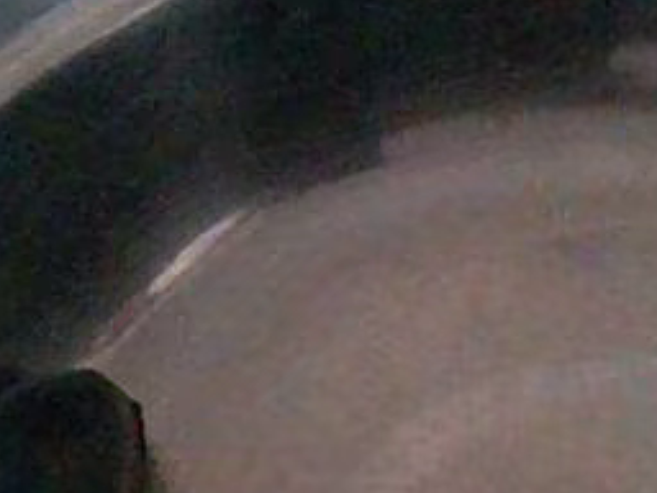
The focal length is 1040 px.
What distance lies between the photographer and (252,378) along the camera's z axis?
107 mm

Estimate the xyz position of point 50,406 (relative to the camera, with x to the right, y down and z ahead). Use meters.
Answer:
(-0.024, 0.014, 0.089)

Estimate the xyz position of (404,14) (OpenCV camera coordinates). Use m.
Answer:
(0.008, -0.024, 0.113)

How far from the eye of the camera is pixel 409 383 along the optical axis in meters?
0.106

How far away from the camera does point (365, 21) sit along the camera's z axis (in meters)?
0.113

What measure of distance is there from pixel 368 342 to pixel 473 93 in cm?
3.1

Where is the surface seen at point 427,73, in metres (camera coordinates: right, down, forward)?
(0.011, -0.019, 0.116)

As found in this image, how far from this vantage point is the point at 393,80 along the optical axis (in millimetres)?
116

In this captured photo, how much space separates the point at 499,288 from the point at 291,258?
22 millimetres

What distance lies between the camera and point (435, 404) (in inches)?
4.13

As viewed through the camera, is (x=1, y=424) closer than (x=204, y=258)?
Yes

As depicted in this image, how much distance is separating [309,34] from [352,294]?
0.090ft

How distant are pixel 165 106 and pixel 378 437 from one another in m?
0.040

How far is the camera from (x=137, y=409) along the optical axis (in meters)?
0.102

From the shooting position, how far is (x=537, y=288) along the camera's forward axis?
0.366 ft

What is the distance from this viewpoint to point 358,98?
0.115 meters

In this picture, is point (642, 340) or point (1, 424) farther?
point (642, 340)

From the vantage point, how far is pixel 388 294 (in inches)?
4.37

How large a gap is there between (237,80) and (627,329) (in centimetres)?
4.8
